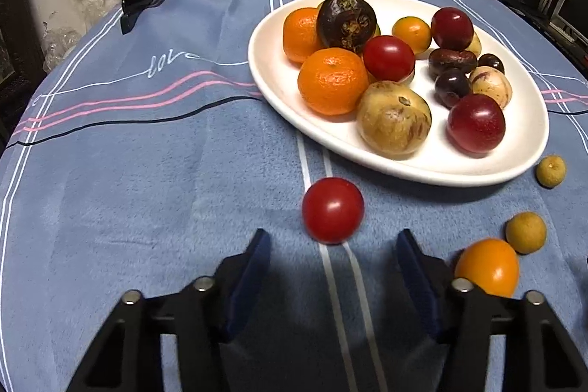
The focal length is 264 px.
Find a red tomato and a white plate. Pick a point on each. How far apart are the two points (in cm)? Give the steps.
Red tomato: pixel (333, 210), depth ≈ 11.5 cm
White plate: pixel (520, 160), depth ≈ 13.5 cm
Difference in the image plane ≈ 12.1 cm
Depth difference = 13.5 − 11.5 = 2.0 cm
Straight-line distance = √(difference in the image plane² + depth difference²) = √(12.1² + 2.0²) = 12.3 cm
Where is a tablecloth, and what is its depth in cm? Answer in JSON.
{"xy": [140, 194], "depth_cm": 13.0}
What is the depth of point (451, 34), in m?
0.183
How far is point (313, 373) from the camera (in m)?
0.090
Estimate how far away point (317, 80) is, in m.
0.147
